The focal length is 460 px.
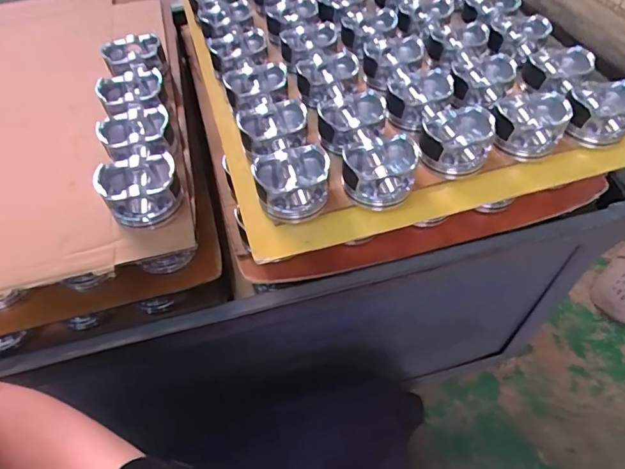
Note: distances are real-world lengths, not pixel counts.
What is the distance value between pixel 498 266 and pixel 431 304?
103mm

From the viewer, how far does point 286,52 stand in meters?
0.629

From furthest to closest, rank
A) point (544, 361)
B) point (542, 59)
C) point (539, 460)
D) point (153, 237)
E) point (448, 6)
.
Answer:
1. point (544, 361)
2. point (539, 460)
3. point (448, 6)
4. point (542, 59)
5. point (153, 237)

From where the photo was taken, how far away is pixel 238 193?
1.789ft

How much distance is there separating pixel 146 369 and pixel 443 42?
57.2cm

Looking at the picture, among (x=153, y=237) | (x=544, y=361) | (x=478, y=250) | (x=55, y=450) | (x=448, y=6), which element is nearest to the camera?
(x=55, y=450)

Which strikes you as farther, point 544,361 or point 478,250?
point 544,361

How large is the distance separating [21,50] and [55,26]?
61mm

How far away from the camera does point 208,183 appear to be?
617 mm

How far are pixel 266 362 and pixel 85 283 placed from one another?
251 mm

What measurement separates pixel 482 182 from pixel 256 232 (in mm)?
267

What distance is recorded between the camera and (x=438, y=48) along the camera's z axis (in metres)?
0.636

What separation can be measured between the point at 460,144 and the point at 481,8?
0.322 meters

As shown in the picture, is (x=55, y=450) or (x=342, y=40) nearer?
(x=55, y=450)

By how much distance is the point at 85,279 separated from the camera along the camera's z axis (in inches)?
20.26

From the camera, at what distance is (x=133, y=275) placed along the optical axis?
533mm

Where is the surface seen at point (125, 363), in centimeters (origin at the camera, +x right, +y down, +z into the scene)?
(-20.4, 14.1, 49.8)

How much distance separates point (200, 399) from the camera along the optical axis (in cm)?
61.7

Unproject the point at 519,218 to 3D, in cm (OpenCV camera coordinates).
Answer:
(26.3, -2.1, 57.8)

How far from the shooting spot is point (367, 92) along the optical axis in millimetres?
552

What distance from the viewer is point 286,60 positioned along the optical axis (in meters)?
0.631

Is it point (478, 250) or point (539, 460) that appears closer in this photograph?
point (478, 250)

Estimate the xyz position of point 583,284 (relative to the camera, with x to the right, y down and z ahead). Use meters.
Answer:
(0.743, 0.138, 1.253)
